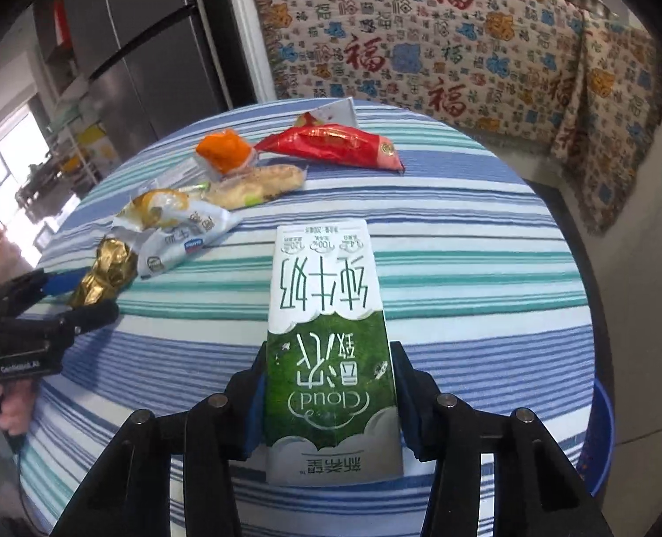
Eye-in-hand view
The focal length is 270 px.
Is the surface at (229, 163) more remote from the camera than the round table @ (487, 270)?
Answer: Yep.
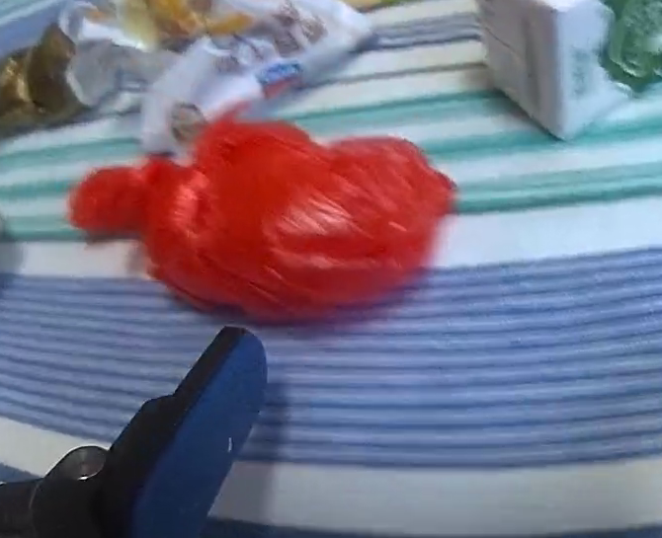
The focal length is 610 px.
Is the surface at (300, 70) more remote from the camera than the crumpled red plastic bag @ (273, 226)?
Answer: Yep.
